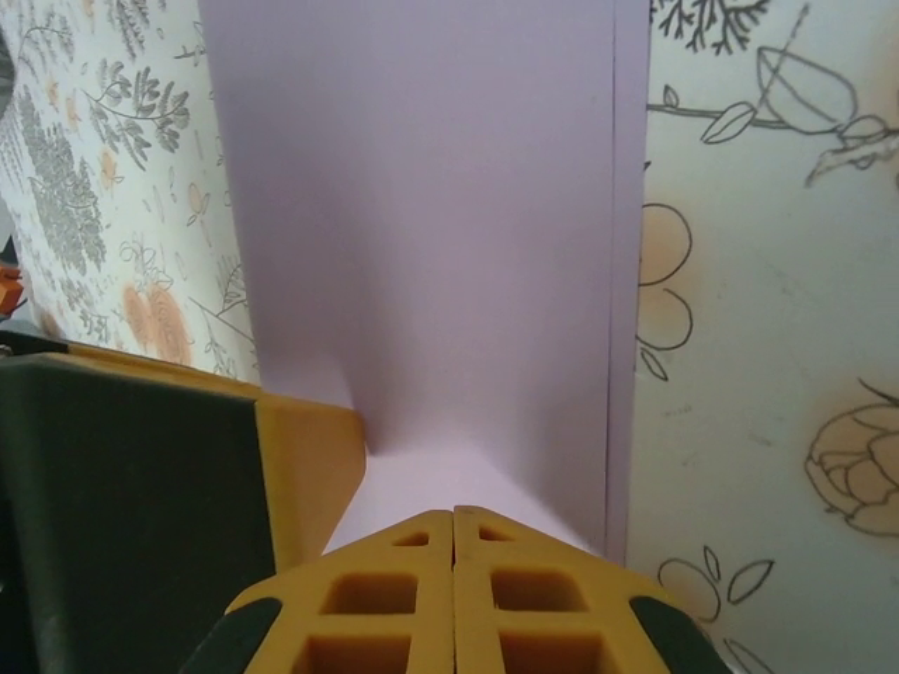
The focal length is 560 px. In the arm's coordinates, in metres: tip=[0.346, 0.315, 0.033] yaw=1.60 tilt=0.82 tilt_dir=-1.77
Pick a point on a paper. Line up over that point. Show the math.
Paper: at (422, 211)
Spot straight below the gripper: (516, 499)
Error right in the picture ≈ -0.024 m
Error up in the picture ≈ 0.052 m
Picture right, in the arm's axes = (cos(yaw), sin(yaw)) = (cos(1.60), sin(1.60)) = (-0.029, 1.000)
Picture up, in the arm's axes = (-sin(yaw), cos(yaw)) = (-1.000, -0.029)
Move = error right × picture right + error up × picture up = -0.024 × (-0.029, 1.000) + 0.052 × (-1.000, -0.029) = (-0.051, -0.026) m
Target = tip + move = (0.346, 0.315) + (-0.051, -0.026) = (0.295, 0.289) m
Length of the move = √((-0.051)² + (-0.026)²) = 0.057 m
Lined up already (within 0.02 m)? 0.057 ≥ 0.02, so no
